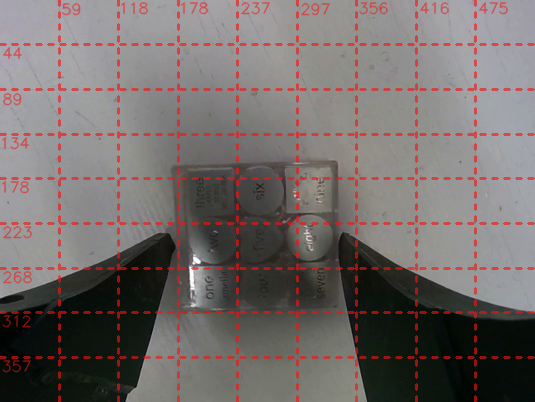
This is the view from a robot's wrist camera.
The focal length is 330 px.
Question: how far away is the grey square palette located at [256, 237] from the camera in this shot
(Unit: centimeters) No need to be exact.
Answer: 14 cm

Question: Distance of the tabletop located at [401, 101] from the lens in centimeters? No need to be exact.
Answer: 14 cm

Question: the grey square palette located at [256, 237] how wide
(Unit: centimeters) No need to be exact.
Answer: 7 cm

